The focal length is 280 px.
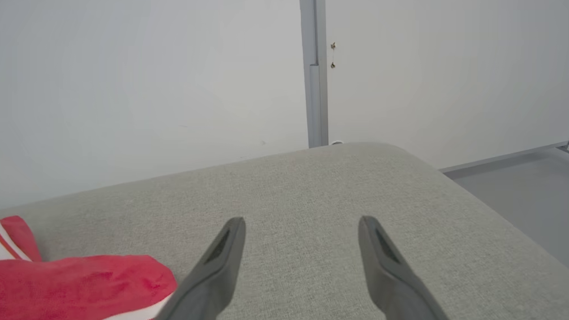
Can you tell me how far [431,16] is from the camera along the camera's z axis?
0.61 m

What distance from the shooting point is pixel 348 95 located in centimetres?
64.4

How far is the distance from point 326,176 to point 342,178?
0.83 inches

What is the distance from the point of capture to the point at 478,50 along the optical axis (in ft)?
2.23

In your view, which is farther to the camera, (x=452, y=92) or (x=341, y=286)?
(x=452, y=92)

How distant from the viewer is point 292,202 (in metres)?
0.32

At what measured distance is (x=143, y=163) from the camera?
21.56 inches

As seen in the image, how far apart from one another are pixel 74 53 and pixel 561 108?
1276 millimetres

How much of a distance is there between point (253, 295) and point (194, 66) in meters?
0.41

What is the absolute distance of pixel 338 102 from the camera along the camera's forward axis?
2.120 ft

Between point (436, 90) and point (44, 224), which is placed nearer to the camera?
point (44, 224)

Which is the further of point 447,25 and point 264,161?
point 447,25

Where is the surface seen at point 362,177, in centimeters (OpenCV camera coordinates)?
(10.1, 2.3, 35.8)

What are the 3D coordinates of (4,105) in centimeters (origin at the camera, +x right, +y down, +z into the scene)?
(-44.8, -8.8, 45.1)

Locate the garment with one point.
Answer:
(36,307)

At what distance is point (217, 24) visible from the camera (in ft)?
1.58

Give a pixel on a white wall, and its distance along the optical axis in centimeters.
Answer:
[104,58], 46.0 centimeters

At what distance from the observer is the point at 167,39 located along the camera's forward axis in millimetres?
471

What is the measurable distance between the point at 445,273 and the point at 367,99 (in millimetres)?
506
